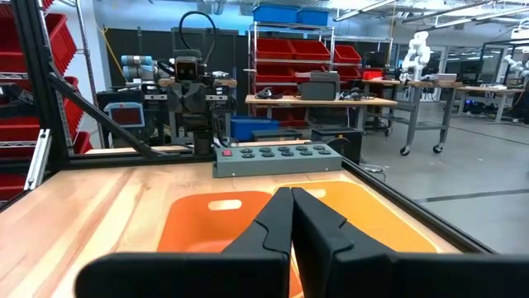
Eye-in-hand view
Depth from the camera, the orange bin near (x=210, y=218) as reference: is the grey power strip farther or closer?
Farther.
In terms of the image's left and right, which way does the grey power strip go to reach the orange bin near (x=210, y=218)?
Left.
Image-space vertical direction needed to move the grey power strip onto the orange bin near (x=210, y=218): up or down?
Down.
